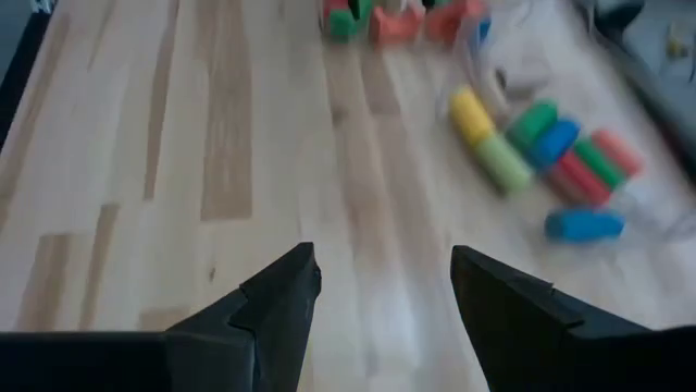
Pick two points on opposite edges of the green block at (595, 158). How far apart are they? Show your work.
Physical size ~ 6.0 cm
Edges: (578, 140), (620, 184)
Size in the image = sqrt((620 - 578)**2 + (184 - 140)**2) = 61 px
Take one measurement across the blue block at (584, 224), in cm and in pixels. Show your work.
Physical size ~ 3.1 cm
Edges: (584, 209), (584, 242)
Size in the image = 242 - 209 = 33 px
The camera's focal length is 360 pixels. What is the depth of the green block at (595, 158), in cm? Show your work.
Distance from the camera = focal length * physical size / size in the image = 360 * 6.0 / 61 = 35.4 cm
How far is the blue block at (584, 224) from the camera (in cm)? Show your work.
Distance from the camera = focal length * physical size / size in the image = 360 * 3.1 / 33 = 33.8 cm
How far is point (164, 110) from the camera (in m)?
0.374
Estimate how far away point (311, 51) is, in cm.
44.1
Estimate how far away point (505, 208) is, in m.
0.364
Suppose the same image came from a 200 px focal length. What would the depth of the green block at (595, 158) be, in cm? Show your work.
Distance from the camera = focal length * physical size / size in the image = 200 * 6.0 / 61 = 19.7 cm
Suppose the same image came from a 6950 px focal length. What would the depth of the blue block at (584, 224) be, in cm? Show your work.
Distance from the camera = focal length * physical size / size in the image = 6950 * 3.1 / 33 = 652.9 cm
